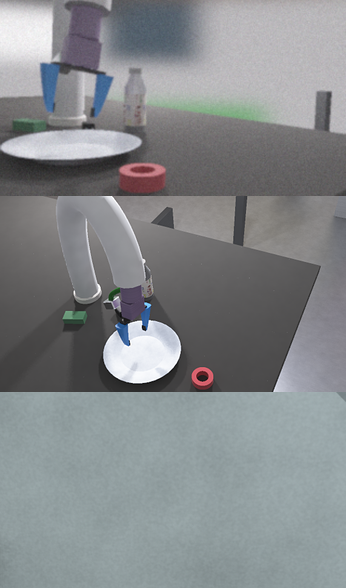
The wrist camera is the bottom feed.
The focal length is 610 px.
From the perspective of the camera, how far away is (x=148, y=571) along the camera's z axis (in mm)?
155

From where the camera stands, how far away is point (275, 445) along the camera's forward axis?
0.455ft

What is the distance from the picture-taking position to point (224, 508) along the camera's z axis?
0.479ft

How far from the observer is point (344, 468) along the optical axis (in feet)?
0.46
